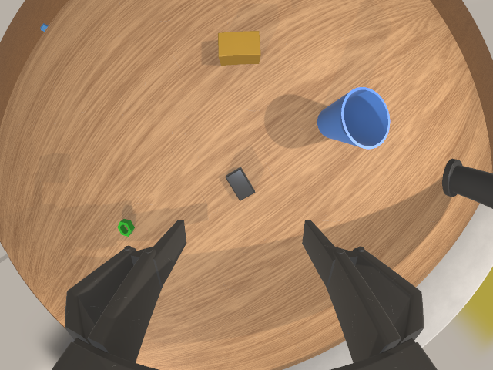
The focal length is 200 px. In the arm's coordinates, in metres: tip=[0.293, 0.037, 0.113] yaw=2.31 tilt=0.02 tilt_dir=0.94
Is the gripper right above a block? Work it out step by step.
Block: at (239, 183)
Going straight down, the gripper lands at: (244, 195)
Error right in the picture: about -0.006 m
Error up in the picture: about 0.016 m
Picture right, in the arm's axes = (cos(yaw), sin(yaw)) = (cos(2.31), sin(2.31)) = (-0.674, 0.739)
Picture up, in the arm's axes = (-sin(yaw), cos(yaw)) = (-0.739, -0.674)
Move = error right * picture right + error up * picture up = -0.006 * (-0.674, 0.739) + 0.016 * (-0.739, -0.674) = (-0.008, -0.015) m
Target = tip + move = (0.293, 0.037) + (-0.008, -0.015) = (0.285, 0.022) m
Distance to move = sqrt((-0.008)^2 + (-0.015)^2) = 0.017 m
Lined up (within 0.02 m)? 0.017 < 0.02, so yes
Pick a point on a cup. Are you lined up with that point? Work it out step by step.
Cup: at (358, 119)
Going straight down, the gripper lands at: (244, 195)
Error right in the picture: about 0.151 m
Error up in the picture: about 0.111 m
Picture right, in the arm's axes = (cos(yaw), sin(yaw)) = (cos(2.31), sin(2.31)) = (-0.674, 0.739)
Picture up, in the arm's axes = (-sin(yaw), cos(yaw)) = (-0.739, -0.674)
Move = error right * picture right + error up * picture up = 0.151 * (-0.674, 0.739) + 0.111 * (-0.739, -0.674) = (-0.184, 0.037) m
Target = tip + move = (0.293, 0.037) + (-0.184, 0.037) = (0.109, 0.074) m
Distance to move = sqrt((-0.184)^2 + 0.037^2) = 0.188 m
Lined up (within 0.02 m)? 0.188 >= 0.02, so no
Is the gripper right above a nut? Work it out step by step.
Nut: at (123, 228)
Going straight down, the gripper lands at: (244, 195)
Error right in the picture: about -0.211 m
Error up in the picture: about -0.067 m
Picture right, in the arm's axes = (cos(yaw), sin(yaw)) = (cos(2.31), sin(2.31)) = (-0.674, 0.739)
Picture up, in the arm's axes = (-sin(yaw), cos(yaw)) = (-0.739, -0.674)
Move = error right * picture right + error up * picture up = -0.211 * (-0.674, 0.739) + (-0.067) * (-0.739, -0.674) = (0.192, -0.111) m
Target = tip + move = (0.293, 0.037) + (0.192, -0.111) = (0.485, -0.074) m
Distance to move = sqrt(0.192^2 + (-0.111)^2) = 0.222 m
Lined up (within 0.02 m)? 0.222 >= 0.02, so no
